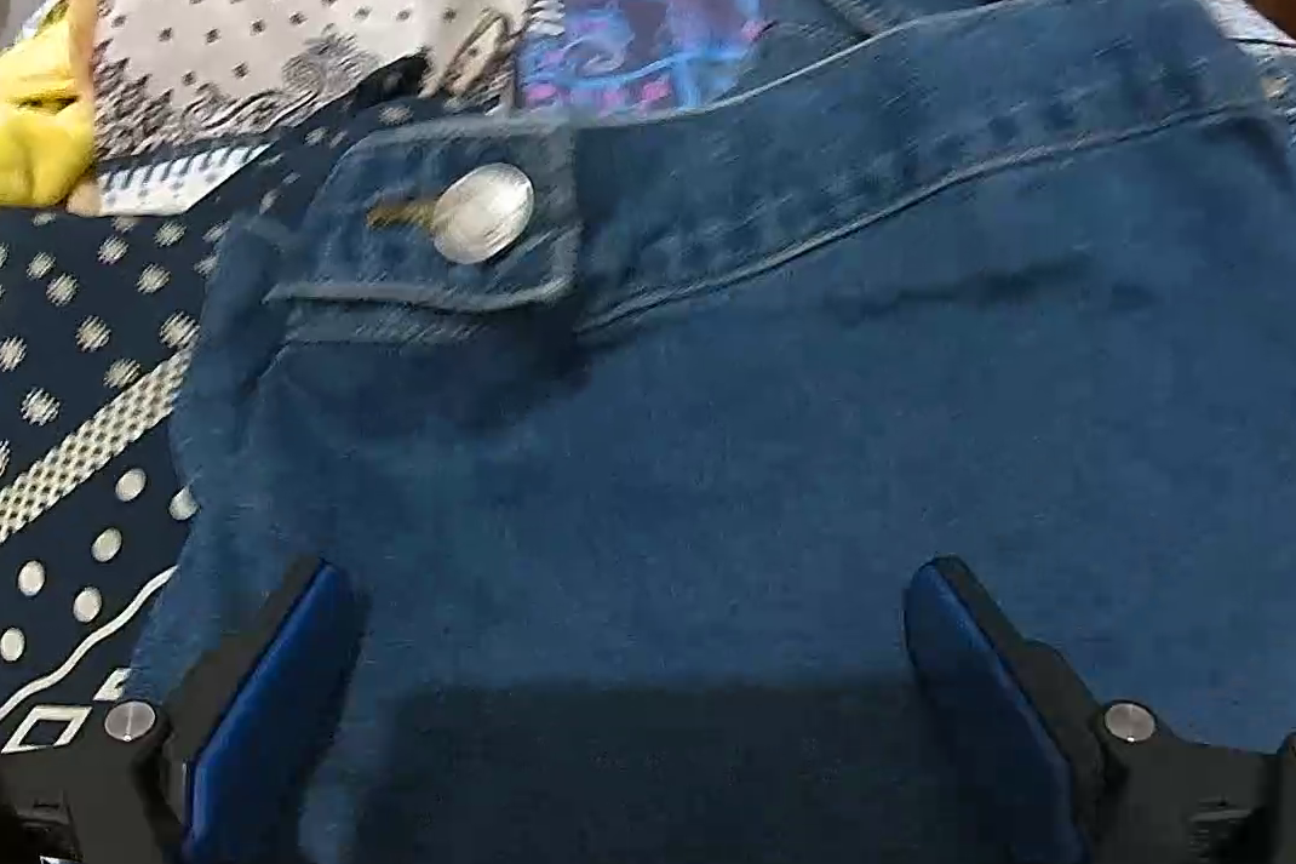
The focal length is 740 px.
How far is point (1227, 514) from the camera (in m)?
0.109
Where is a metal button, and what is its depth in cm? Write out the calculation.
Pixel: (482, 209)
Opposite edges: (441, 255), (524, 173)
Size in the image = sqrt((524 - 441)^2 + (255 - 173)^2) = 117 px
Physical size ≈ 2.2 cm
Distance = focal length * physical size / size in the image = 740 * 2.2 / 117 = 13.9 cm
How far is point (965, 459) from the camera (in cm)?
12.5
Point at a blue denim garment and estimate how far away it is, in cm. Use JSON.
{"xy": [1082, 302], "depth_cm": 13.4}
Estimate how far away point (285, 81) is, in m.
0.281
